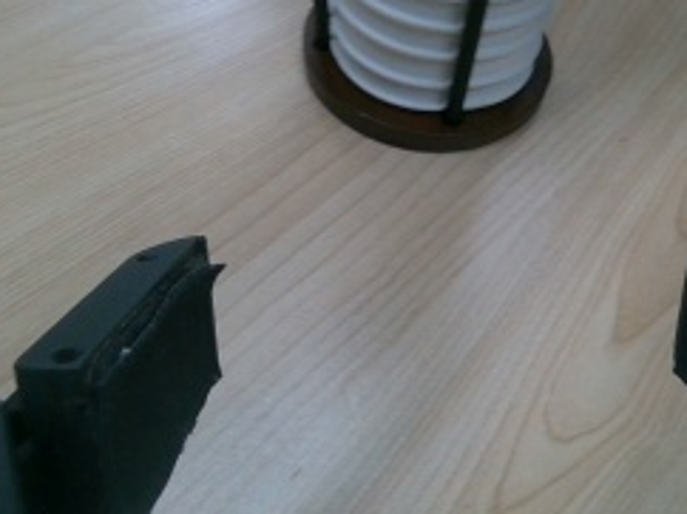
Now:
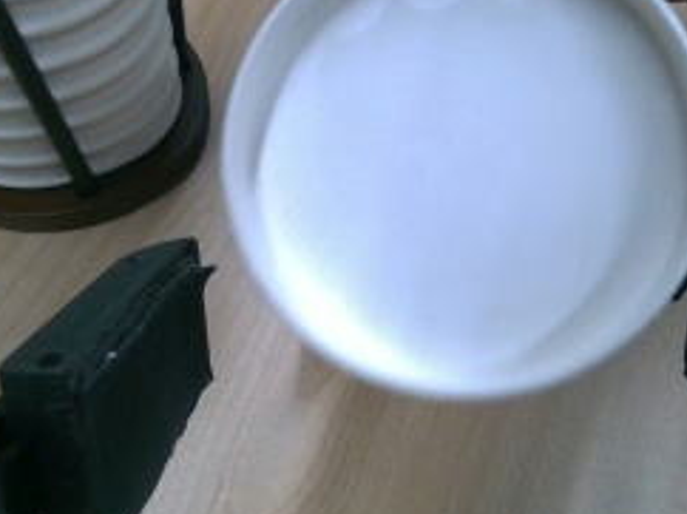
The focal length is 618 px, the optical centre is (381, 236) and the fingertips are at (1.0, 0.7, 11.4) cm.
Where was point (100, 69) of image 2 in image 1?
[520, 11]
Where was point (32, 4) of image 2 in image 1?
out of view
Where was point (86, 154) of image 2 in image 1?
[469, 87]
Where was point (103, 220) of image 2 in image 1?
[454, 149]
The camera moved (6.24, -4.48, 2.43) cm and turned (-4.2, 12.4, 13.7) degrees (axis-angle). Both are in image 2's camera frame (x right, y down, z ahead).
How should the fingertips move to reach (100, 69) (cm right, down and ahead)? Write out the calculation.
Match in image 1: (520, 11)
Lens distortion: small
Without the rotation = (520, 11) rotated by (4.2, -12.4, -13.7) degrees = (324, -49)
Parallax in x = 324 - 100 = 224 px
Pixels from centre = 324 - 381 = -57 px
Depth = (focal length * move right - pixels from centre * move ahead) / parallax = (618 * 6.24 - (-57) * 2.43) / 224 = (3856.32 - (-138.51)) / 224 = 3994.83 / 224 = 17.8 cm
Right of the camera = (x - centre x) * depth / focal length = (100 - 381) * 17.8 / 618 = -8.1 cm
Down from the camera = (y - centre y) * depth / focal length = (69 - 236) * 17.8 / 618 = -4.8 cm
From the fingertips = (right, down, depth) - fingertips = (-8.1, -4.8, 17.8) - (1.0, 0.7, 11.4) = (-9.1, -5.5, 6.4) cm
Is that point where the fingertips would close? no
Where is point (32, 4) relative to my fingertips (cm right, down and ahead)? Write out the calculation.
Match in image 1: out of view, so can't triangulate
Depth ≈ 15.0 cm
Right of the camera = (x - centre x) * depth / focal length = (32 - 381) * 15.0 / 618 = -8.5 cm
Down from the camera = (y - centre y) * depth / focal length = (4 - 236) * 15.0 / 618 = -5.6 cm
From the fingertips = (right, down, depth) - fingertips = (-8.5, -5.6, 15.0) - (1.0, 0.7, 11.4) = (-9.5, -6.3, 3.6) cm
Is that point where the fingertips would close? no
